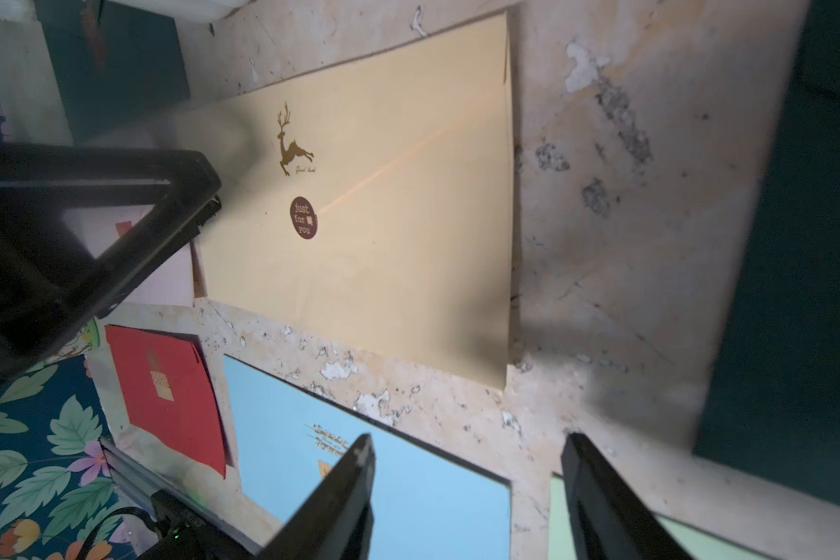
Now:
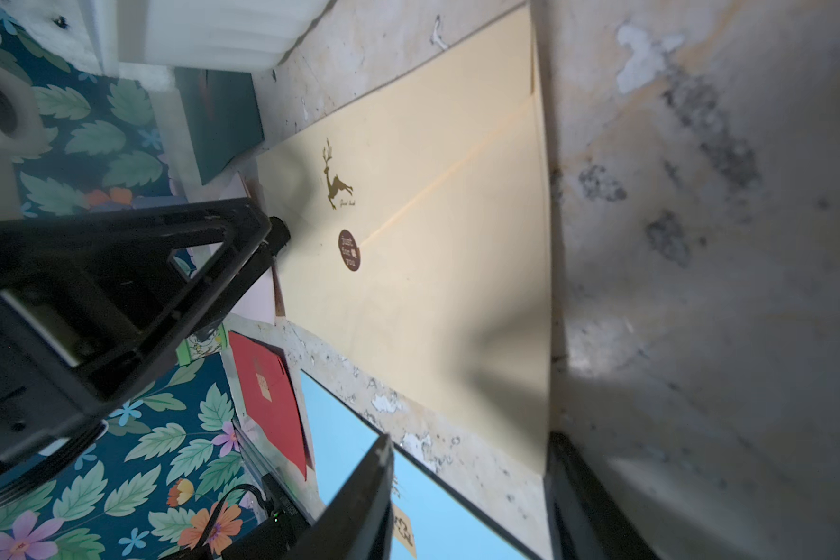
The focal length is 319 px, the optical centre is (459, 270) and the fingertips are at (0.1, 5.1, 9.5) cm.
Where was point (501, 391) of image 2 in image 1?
[466, 333]
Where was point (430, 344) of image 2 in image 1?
[395, 302]
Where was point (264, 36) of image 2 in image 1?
out of view
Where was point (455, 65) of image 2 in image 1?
[434, 52]
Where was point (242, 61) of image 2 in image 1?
[174, 4]
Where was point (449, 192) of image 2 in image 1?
[424, 161]
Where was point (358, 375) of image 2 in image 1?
[305, 347]
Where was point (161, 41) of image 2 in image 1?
out of view
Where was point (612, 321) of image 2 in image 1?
[556, 262]
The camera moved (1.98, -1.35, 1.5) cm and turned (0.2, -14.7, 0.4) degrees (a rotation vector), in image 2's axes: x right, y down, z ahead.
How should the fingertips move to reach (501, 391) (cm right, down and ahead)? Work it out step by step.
Same point in image 1: (466, 333)
Lens distortion: small
With the camera's turn undone = (466, 333) rotated by (-0.2, 14.7, -0.4) degrees = (551, 336)
Parallax in y = 336 - 391 = -55 px
Pixels from centre = 336 - 270 = 66 px
Depth = (focal length * move down - pixels from centre * move ahead) / parallax = (319 * (-1.35) - 66 * 1.5) / (-55) = (-430.65 - 99) / (-55) = -529.65 / (-55) = 9.6 cm
Right of the camera ~ 1.3 cm
Down from the camera ~ 3.4 cm
Offset = (right, down, depth) - fingertips = (1.3, 3.4, 9.6) - (0.1, 5.1, 9.5) = (1.2, -1.7, 0.1) cm
Would the fingertips close on that exact spot? maybe
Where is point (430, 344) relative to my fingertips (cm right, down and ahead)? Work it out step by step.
Same point in image 1: (395, 302)
Lens distortion: small
With the camera's turn undone = (395, 302) rotated by (-0.2, 14.7, -0.4) degrees = (478, 303)
Parallax in x = 478 - 430 = 48 px
Pixels from centre = 478 - 459 = 19 px
Depth = (focal length * move right - pixels from centre * move ahead) / parallax = (319 * 1.98 - 19 * 1.5) / 48 = (631.62 - 28.5) / 48 = 603.12 / 48 = 12.6 cm
Right of the camera ~ -1.1 cm
Down from the camera ~ 2.7 cm
Offset = (right, down, depth) - fingertips = (-1.1, 2.7, 12.6) - (0.1, 5.1, 9.5) = (-1.2, -2.4, 3.1) cm
Would the fingertips close on that exact spot? no
